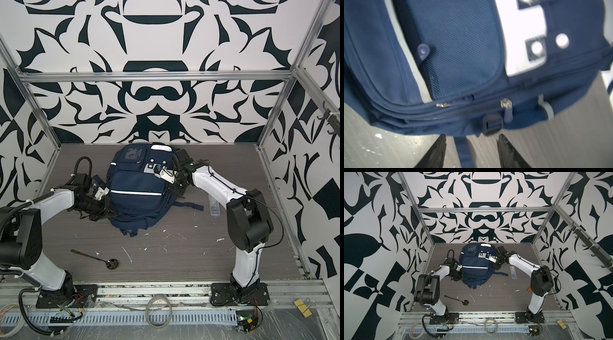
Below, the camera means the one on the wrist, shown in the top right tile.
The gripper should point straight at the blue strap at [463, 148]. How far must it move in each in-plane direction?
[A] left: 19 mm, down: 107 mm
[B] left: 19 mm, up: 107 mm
[A] left: 19 mm, down: 107 mm
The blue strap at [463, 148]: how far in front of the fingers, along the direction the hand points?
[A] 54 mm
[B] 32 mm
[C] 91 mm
[A] 54 mm
